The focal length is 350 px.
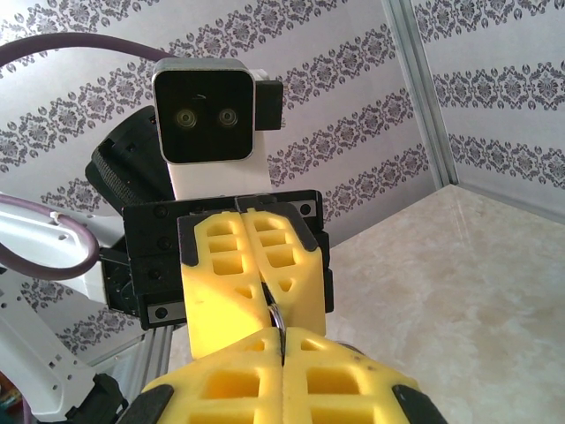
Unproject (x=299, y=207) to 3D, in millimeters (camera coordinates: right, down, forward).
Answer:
(9, -5, 191)

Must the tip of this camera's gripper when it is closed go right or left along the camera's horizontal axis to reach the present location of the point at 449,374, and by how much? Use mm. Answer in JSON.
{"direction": "right", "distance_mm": 199}

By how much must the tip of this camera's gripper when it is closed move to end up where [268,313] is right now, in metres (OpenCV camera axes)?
(-0.005, -0.007, 0.008)

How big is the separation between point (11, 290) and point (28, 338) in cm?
6.1

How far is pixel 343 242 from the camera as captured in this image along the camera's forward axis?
0.770 meters

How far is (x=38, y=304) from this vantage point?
0.723 metres

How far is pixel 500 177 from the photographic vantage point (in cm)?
67.3

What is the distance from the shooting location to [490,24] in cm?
53.0

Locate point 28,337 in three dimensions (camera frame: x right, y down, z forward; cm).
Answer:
(-29.5, 14.2, 39.8)

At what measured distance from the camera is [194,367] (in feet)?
0.230

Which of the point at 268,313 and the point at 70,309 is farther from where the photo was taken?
the point at 70,309

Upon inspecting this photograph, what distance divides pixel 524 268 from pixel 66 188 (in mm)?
799

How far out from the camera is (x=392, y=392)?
61 mm

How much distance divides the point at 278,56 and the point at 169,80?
0.593 m

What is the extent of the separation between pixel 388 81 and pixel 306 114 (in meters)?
0.191

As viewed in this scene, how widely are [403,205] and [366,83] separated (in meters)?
0.300

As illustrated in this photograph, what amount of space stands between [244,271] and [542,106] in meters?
0.595

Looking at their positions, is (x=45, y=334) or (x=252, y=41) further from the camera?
(x=252, y=41)

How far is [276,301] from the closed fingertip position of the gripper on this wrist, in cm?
1.4

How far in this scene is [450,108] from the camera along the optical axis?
71.3 cm

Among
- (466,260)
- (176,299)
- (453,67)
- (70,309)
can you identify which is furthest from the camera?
(70,309)

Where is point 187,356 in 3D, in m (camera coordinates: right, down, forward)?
(-0.181, 0.268, 0.658)

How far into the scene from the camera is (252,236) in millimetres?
135

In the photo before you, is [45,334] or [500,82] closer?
[45,334]

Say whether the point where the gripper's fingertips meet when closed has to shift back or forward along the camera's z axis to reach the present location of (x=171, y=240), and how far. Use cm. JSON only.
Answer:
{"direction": "forward", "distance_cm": 7.2}

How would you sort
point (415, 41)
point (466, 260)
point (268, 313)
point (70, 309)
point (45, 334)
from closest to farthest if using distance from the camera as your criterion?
point (268, 313)
point (45, 334)
point (466, 260)
point (415, 41)
point (70, 309)

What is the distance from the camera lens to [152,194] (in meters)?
0.227
